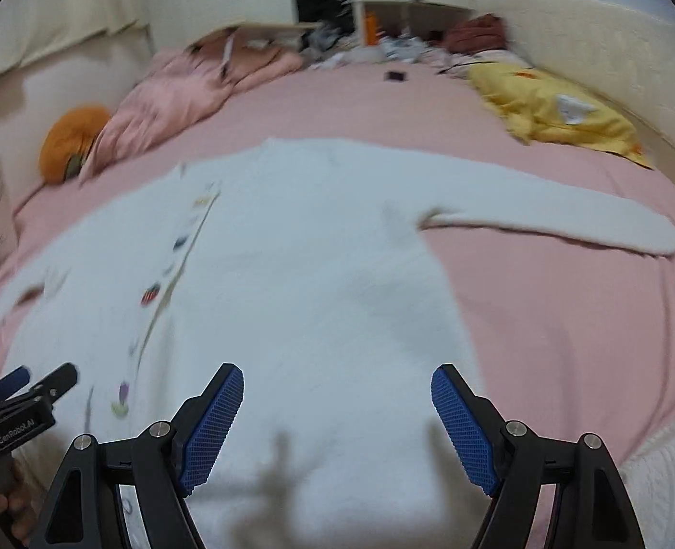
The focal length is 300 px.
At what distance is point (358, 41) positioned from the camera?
4.103 feet

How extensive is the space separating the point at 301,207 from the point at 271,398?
20.2 cm

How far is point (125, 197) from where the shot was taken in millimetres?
401

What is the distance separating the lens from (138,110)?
0.634m

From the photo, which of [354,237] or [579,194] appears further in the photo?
[579,194]

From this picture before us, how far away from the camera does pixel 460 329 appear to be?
0.572 ft

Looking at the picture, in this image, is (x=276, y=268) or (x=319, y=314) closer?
(x=319, y=314)

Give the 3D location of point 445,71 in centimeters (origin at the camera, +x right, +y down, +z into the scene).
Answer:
(43.6, -83.3, 94.3)

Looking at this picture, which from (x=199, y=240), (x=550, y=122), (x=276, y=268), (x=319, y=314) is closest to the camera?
(x=319, y=314)

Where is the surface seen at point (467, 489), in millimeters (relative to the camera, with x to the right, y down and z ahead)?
(71, 114, 117)

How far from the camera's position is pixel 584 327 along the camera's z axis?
0.174 meters

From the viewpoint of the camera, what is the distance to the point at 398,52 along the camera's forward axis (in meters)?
1.226

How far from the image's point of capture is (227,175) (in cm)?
39.6

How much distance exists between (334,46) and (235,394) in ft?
5.670

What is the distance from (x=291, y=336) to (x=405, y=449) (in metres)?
0.105

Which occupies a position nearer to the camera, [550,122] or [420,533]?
[420,533]

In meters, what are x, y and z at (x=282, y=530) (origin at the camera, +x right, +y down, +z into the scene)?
(-0.029, 0.134, 0.111)

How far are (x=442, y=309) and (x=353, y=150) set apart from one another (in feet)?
0.928

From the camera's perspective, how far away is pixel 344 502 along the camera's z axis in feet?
0.396

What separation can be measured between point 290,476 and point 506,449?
119 millimetres

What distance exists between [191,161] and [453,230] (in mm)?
473

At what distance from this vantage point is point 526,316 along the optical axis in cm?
18.9

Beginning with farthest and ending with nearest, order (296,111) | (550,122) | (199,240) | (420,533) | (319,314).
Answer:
(296,111) > (550,122) > (199,240) > (319,314) > (420,533)
